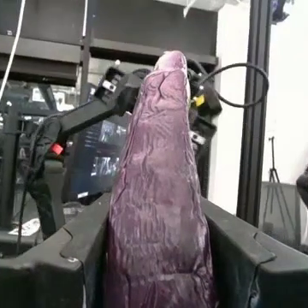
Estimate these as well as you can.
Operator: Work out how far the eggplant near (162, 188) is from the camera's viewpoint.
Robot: ~8.4 cm
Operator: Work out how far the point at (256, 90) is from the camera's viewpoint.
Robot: ~56.5 cm
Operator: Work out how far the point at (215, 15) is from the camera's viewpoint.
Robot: ~335.8 cm
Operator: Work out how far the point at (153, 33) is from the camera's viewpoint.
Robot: ~316.1 cm
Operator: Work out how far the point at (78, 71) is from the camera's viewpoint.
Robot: ~301.1 cm
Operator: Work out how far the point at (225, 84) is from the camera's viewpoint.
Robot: ~326.1 cm
